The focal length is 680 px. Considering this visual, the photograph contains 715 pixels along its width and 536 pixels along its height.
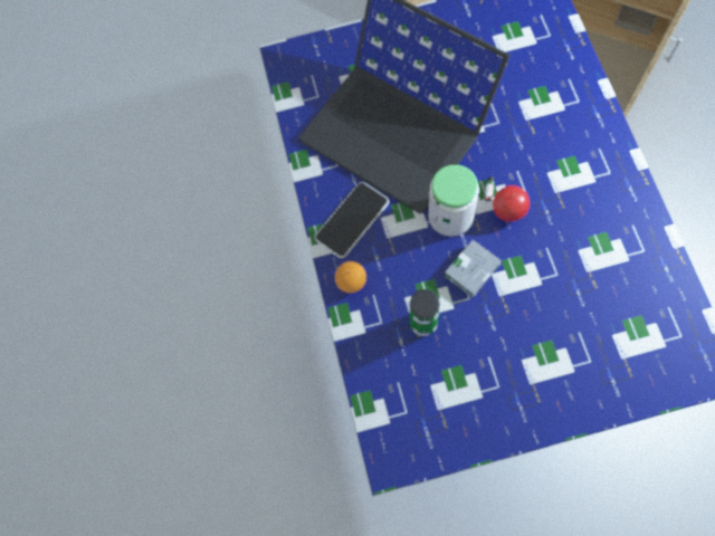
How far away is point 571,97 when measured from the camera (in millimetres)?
1432

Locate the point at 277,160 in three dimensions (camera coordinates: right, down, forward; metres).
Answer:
(-0.286, -0.388, 2.433)

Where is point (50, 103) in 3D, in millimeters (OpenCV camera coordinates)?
(-1166, -627, 2592)

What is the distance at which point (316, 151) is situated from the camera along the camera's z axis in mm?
1430

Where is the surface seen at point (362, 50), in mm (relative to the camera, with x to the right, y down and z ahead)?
(11, -465, 1445)

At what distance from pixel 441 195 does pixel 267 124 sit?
1.409 metres

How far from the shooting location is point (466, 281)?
1289mm

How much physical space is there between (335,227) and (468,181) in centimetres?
29.3

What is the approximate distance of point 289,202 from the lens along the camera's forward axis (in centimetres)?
237.3

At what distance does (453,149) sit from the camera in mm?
1401

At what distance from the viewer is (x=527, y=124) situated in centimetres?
141.9

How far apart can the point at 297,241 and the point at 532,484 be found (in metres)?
1.079

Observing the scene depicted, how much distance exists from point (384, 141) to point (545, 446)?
68.3 centimetres

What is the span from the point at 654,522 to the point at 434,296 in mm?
1260

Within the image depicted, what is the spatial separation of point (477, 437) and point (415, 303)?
0.903 ft

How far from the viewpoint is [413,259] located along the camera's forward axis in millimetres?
1340

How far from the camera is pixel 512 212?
1298mm

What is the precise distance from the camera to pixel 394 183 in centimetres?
138.5
